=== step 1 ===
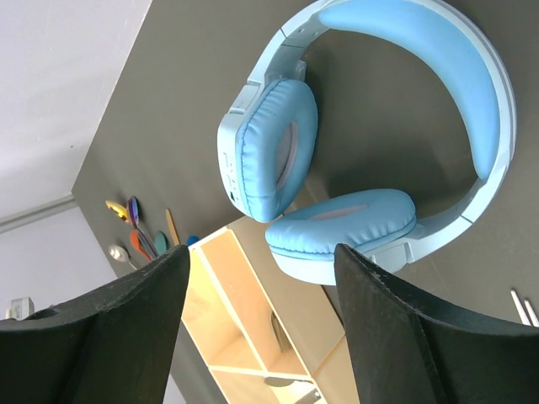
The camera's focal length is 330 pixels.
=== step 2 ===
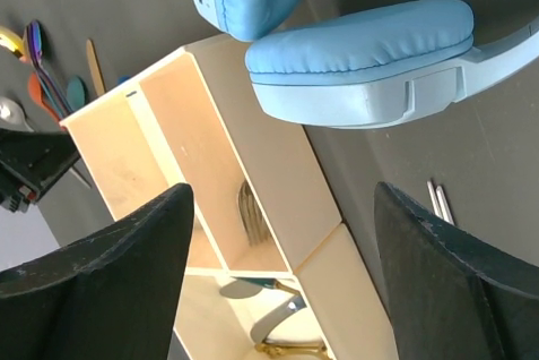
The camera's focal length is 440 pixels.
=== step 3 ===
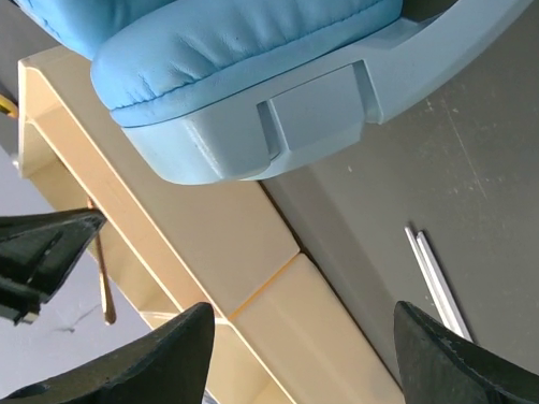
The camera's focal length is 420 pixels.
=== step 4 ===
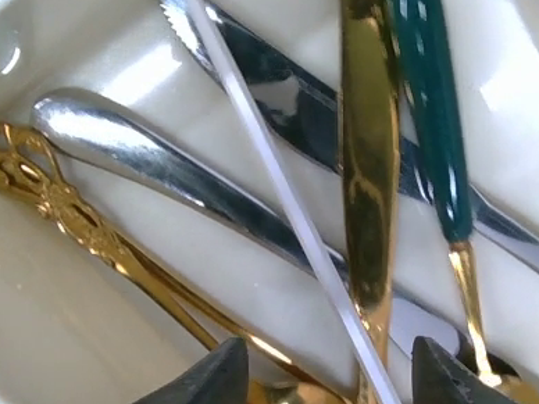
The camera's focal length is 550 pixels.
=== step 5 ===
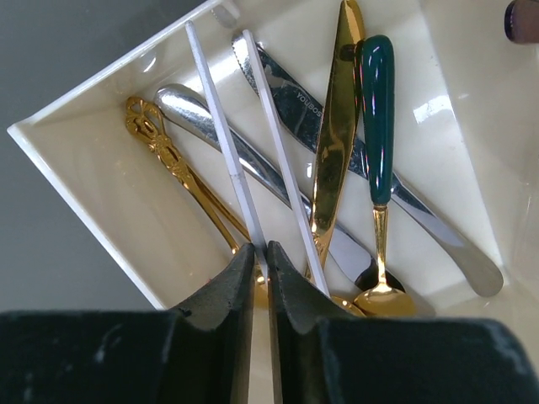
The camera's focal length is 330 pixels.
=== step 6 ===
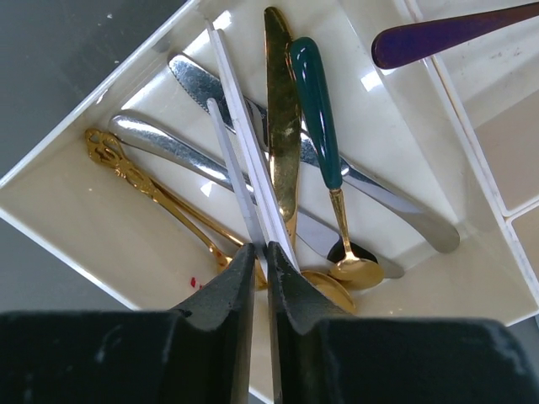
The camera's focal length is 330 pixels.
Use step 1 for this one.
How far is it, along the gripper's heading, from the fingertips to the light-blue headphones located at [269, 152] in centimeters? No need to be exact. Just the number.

10

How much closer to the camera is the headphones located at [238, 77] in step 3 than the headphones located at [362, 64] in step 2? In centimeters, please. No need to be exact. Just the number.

9

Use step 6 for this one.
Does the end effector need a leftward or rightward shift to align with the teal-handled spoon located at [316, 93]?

right

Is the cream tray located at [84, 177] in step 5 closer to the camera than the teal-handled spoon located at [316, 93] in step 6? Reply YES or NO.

YES

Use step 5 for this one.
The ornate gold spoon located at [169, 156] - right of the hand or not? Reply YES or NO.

NO

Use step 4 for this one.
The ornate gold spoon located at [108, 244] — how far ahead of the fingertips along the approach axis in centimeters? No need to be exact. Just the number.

3

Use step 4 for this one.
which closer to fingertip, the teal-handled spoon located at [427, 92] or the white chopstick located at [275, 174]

white chopstick

